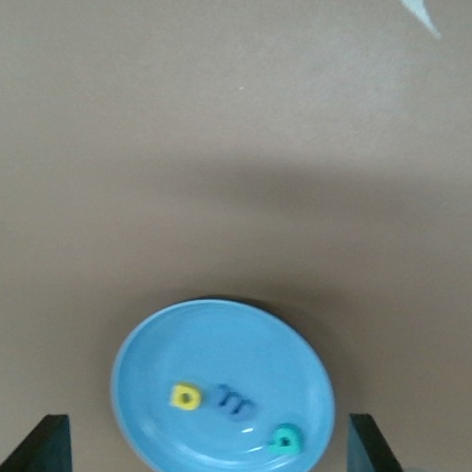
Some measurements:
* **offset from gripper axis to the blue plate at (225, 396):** left: 0.4 cm; down: 10.0 cm
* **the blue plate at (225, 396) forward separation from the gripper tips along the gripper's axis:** 26.4 cm
